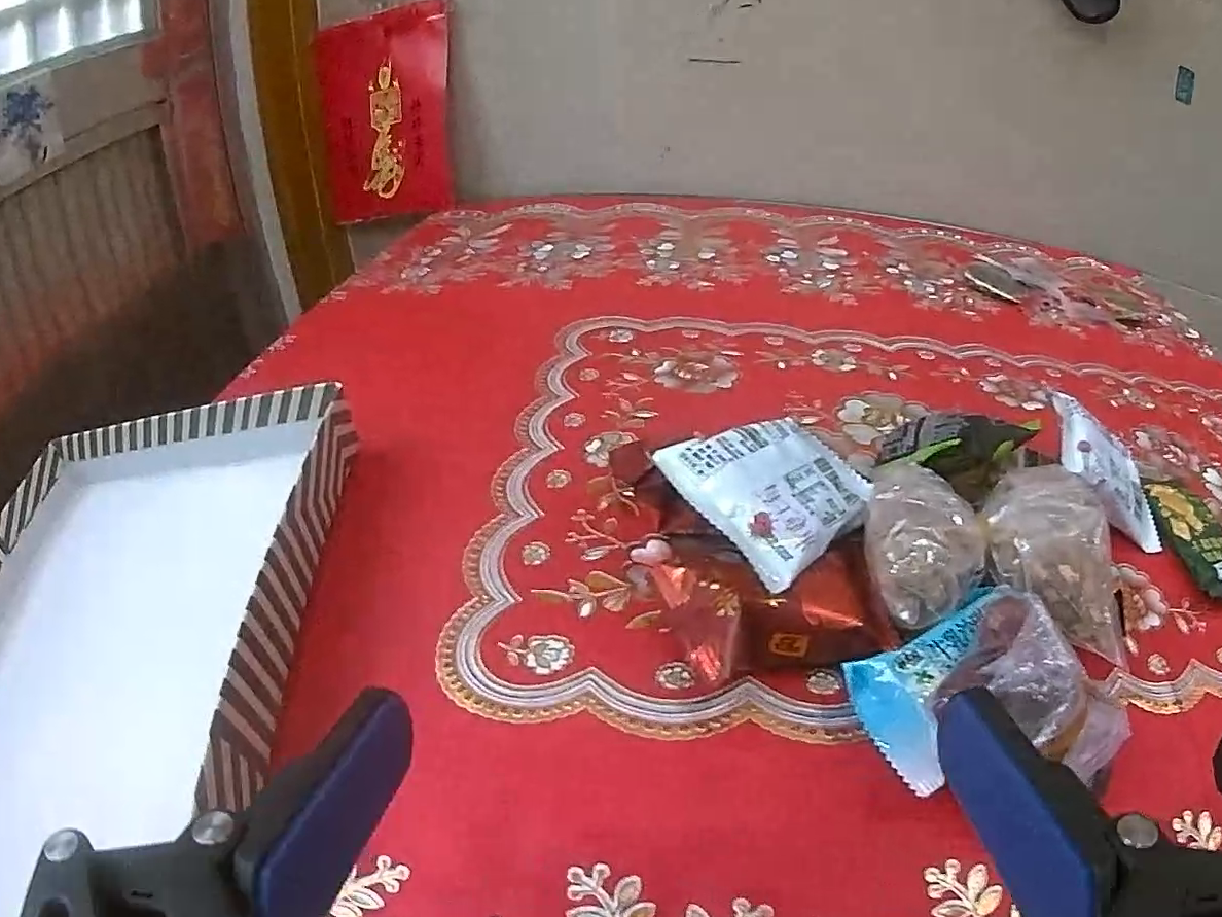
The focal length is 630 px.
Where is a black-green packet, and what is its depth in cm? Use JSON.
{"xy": [1193, 532], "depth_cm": 24.2}
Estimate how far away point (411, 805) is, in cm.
16.5
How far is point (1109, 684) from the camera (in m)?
0.20
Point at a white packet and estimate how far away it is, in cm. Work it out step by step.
Pixel: (770, 486)
Opposite edges: (723, 432), (827, 545)
Apparent span = √((827 − 723)² + (545 − 432)²) = 154 px
True span ≈ 5.4 cm
Depth = focal length × true span / apparent span = 630 × 5.4 / 154 = 22.1 cm
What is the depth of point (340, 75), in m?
0.53
